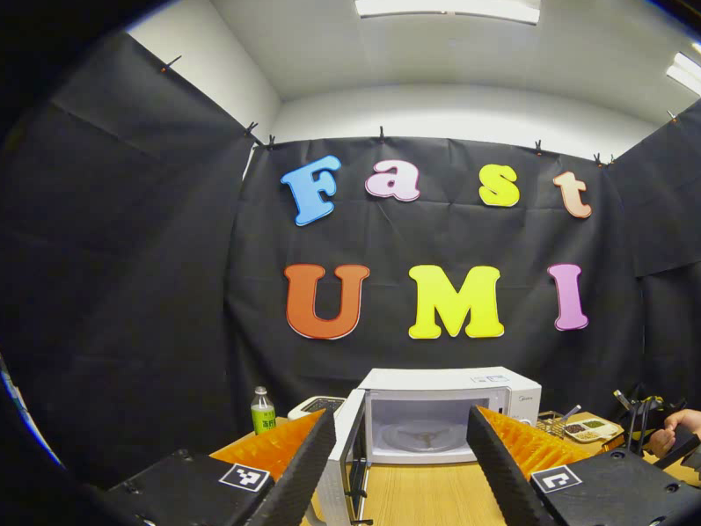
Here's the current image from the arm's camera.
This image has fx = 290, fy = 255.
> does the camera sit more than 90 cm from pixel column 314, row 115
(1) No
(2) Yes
2
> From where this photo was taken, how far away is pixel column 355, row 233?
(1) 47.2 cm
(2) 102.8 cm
2
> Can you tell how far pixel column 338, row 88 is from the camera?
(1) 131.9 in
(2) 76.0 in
2
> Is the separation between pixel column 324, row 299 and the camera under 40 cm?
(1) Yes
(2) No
2
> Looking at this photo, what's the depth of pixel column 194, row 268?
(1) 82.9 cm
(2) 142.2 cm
1
